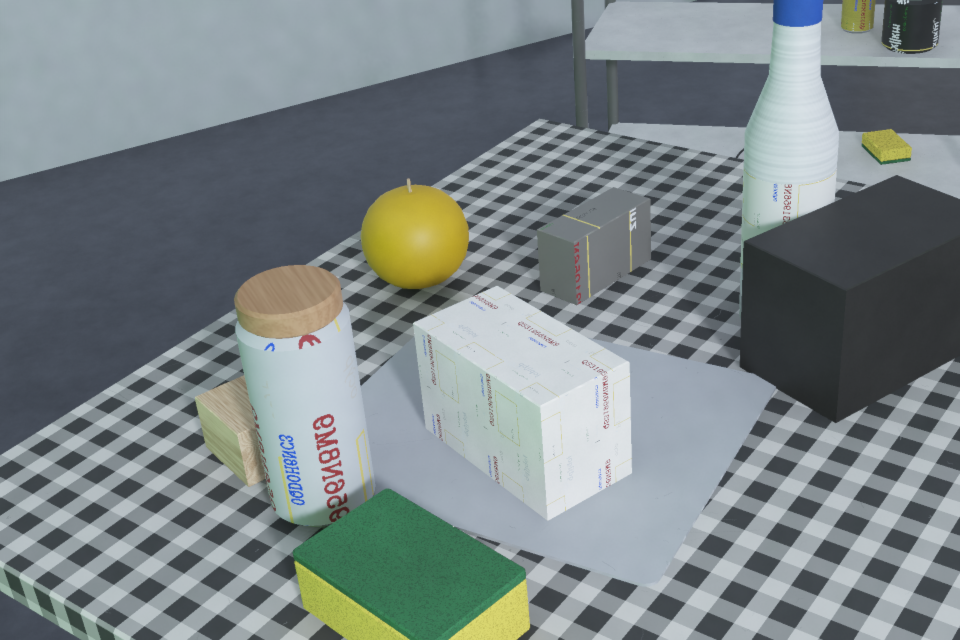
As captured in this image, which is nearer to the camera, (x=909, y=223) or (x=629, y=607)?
(x=629, y=607)

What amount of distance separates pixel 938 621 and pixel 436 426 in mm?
314

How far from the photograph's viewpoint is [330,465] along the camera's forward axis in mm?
716

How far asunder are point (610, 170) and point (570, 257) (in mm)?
238

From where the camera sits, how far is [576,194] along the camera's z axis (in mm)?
1100

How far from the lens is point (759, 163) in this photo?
2.716 feet

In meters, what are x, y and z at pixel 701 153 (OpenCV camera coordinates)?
(0.199, -0.150, 1.152)

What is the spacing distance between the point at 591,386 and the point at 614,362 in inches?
0.88

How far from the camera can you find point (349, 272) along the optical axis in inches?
39.80

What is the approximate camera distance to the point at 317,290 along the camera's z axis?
686 millimetres

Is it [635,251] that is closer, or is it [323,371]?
[323,371]

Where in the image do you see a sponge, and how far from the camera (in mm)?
(409, 577), 643 mm

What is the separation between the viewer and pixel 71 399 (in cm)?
228.9

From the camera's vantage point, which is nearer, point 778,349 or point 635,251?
point 778,349

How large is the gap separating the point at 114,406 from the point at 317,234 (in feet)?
6.309

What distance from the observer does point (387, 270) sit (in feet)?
3.109

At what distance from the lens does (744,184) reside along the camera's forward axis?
85.3 centimetres

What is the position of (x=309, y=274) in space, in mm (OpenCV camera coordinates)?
(-93, -25, 702)
